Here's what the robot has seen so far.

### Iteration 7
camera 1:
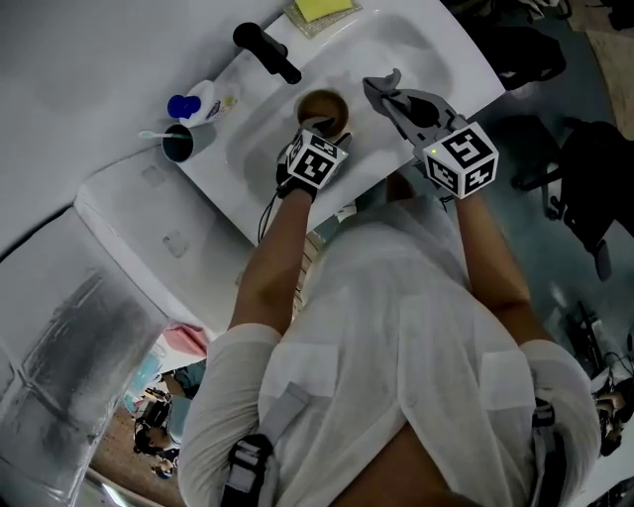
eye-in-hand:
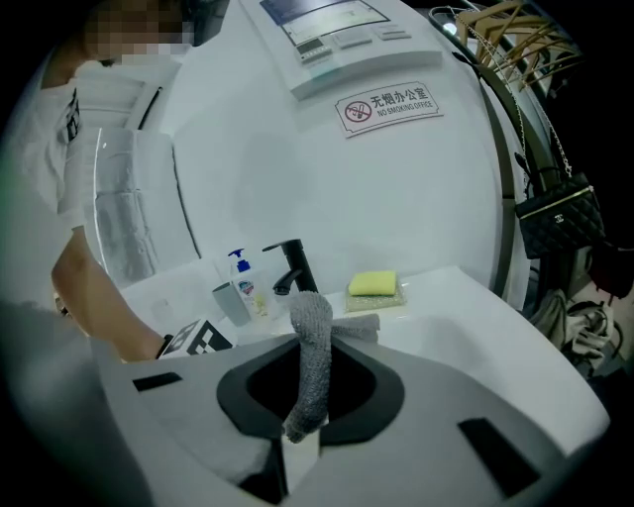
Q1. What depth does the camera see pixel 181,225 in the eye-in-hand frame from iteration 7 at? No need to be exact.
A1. ~494 mm.

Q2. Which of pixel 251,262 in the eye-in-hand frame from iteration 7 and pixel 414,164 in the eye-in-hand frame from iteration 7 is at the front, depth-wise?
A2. Pixel 414,164 in the eye-in-hand frame from iteration 7.


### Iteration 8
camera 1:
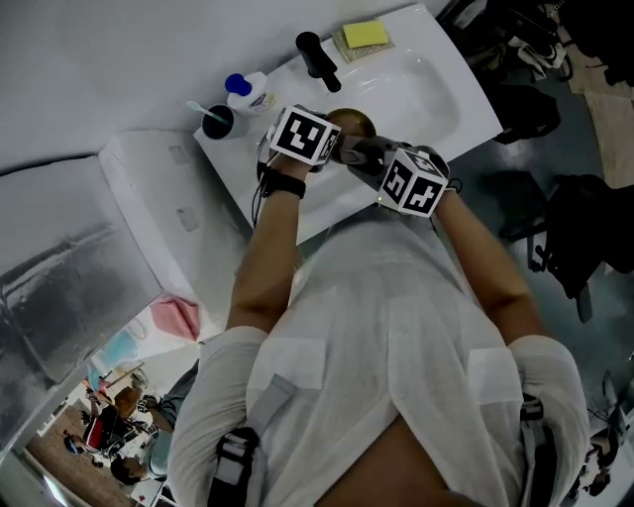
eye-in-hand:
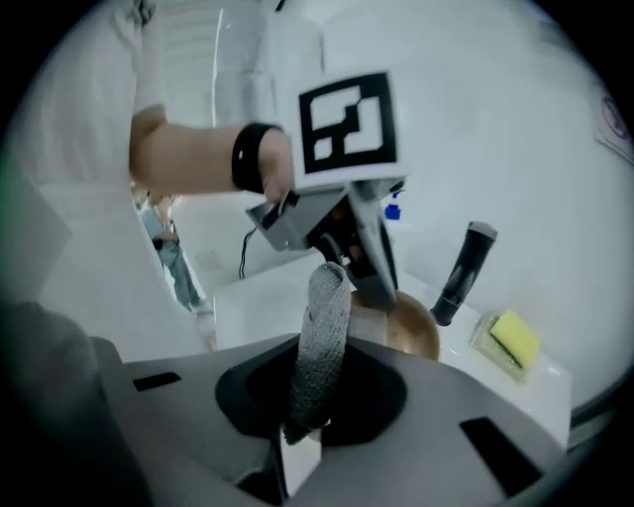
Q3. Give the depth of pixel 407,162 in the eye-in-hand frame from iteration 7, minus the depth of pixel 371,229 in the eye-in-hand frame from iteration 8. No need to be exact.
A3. 183 mm.

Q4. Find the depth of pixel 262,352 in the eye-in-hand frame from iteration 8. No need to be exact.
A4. ~71 mm.

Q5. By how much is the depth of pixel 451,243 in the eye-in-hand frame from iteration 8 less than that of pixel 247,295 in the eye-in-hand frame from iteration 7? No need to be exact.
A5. 106 mm.

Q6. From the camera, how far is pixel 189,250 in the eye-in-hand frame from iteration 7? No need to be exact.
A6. ~505 mm.

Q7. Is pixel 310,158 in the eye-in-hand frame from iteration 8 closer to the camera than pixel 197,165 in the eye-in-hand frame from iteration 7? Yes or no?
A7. Yes.

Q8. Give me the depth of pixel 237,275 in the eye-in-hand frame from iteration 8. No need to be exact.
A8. ~403 mm.

